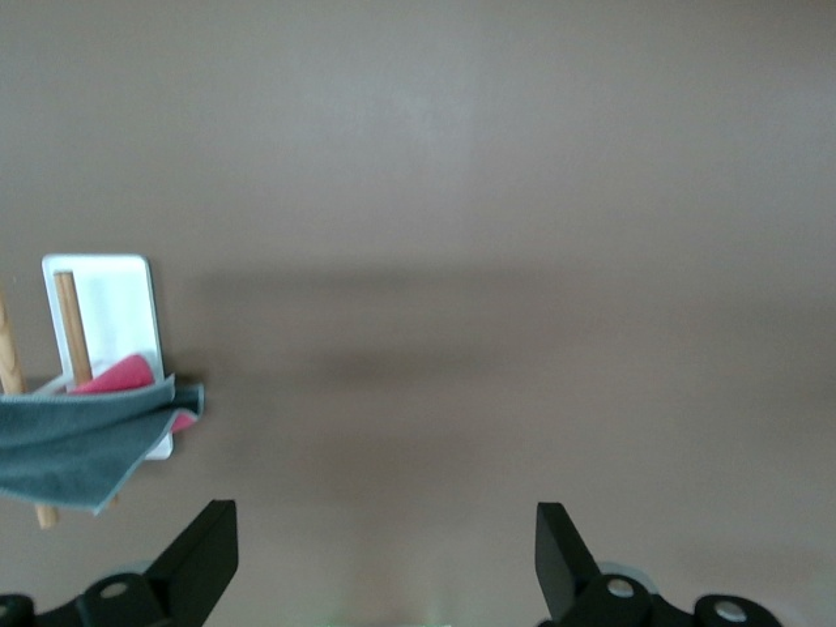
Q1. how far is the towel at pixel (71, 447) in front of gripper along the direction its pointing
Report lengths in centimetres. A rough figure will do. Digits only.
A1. 30

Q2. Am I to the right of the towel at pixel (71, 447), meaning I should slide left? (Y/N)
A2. Y.

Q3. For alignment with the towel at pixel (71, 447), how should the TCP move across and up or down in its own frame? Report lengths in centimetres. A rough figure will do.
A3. left 32, down 8

